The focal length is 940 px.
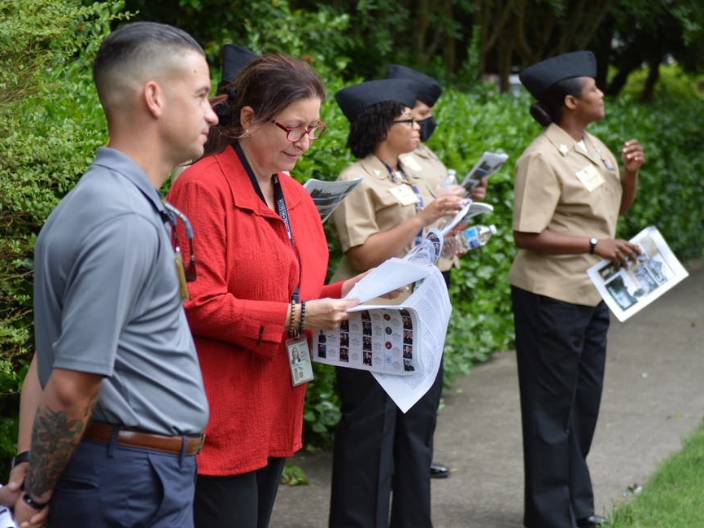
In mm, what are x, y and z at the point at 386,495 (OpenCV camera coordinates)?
(148, 1003, 4061)

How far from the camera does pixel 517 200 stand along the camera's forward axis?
15.2 ft

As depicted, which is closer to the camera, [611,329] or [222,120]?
[222,120]

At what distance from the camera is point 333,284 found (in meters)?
3.31

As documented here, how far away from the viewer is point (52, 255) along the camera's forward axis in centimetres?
192

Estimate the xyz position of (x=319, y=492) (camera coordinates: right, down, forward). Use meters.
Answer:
(-0.18, 1.28, 5.26)

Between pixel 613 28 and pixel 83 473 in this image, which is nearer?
pixel 83 473

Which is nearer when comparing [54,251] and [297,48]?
[54,251]

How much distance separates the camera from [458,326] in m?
7.18

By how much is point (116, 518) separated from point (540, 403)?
294 cm

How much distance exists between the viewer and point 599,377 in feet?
15.8

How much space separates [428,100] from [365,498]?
239 centimetres

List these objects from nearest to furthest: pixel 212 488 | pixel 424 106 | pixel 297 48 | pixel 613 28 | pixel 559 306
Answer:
pixel 212 488, pixel 559 306, pixel 424 106, pixel 297 48, pixel 613 28

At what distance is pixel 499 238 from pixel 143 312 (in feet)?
19.9

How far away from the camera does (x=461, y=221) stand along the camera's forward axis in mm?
4188

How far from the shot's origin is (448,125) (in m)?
7.38

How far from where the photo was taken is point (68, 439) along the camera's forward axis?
1.95m

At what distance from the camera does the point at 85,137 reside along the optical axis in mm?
3688

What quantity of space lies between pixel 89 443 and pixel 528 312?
2960 mm

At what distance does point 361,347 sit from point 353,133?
156 cm

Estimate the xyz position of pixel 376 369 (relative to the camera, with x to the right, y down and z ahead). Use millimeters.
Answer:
(82, 357, 3173)

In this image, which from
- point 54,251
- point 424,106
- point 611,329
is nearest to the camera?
point 54,251

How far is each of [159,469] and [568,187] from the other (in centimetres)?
294
